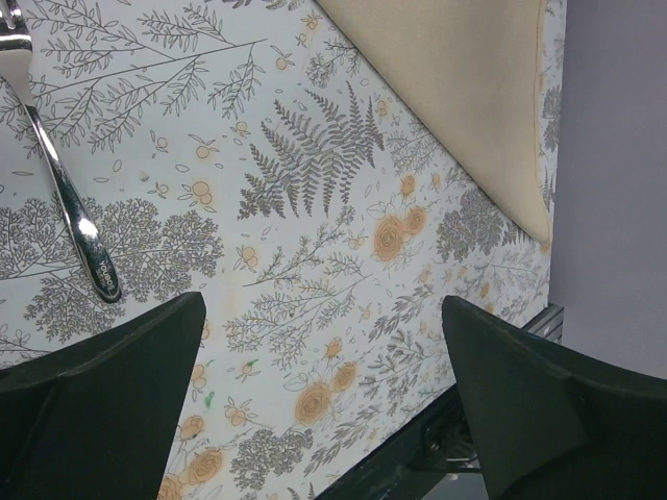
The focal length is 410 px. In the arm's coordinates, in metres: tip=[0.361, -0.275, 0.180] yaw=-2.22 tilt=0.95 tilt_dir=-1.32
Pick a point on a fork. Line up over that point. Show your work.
Fork: pixel (98, 254)
Spot straight below the gripper: (166, 247)
Error right in the picture ≈ -0.041 m
Error up in the picture ≈ 0.000 m
Picture right, in the arm's axes = (cos(yaw), sin(yaw)) = (cos(-2.22), sin(-2.22)) = (-0.605, -0.797)
Picture up, in the arm's axes = (-sin(yaw), cos(yaw)) = (0.797, -0.605)
Move = error right × picture right + error up × picture up = -0.041 × (-0.605, -0.797) + 0.000 × (0.797, -0.605) = (0.025, 0.033) m
New position = tip + move = (0.361, -0.275) + (0.025, 0.033) = (0.386, -0.242) m
Length of the move = √(0.025² + 0.033²) = 0.041 m
Lined up before the move (within 0.02 m)? 0.041 ≥ 0.02, so no
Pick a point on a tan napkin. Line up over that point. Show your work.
Tan napkin: pixel (462, 59)
Spot straight below the gripper: (166, 247)
Error right in the picture ≈ 0.304 m
Error up in the picture ≈ 0.165 m
Picture right, in the arm's axes = (cos(yaw), sin(yaw)) = (cos(-2.22), sin(-2.22)) = (-0.605, -0.797)
Picture up, in the arm's axes = (-sin(yaw), cos(yaw)) = (0.797, -0.605)
Move = error right × picture right + error up × picture up = 0.304 × (-0.605, -0.797) + 0.165 × (0.797, -0.605) = (-0.052, -0.342) m
New position = tip + move = (0.361, -0.275) + (-0.052, -0.342) = (0.309, -0.617) m
Length of the move = √((-0.052)² + (-0.342)²) = 0.346 m
Lined up before the move (within 0.02 m)? 0.346 ≥ 0.02, so no
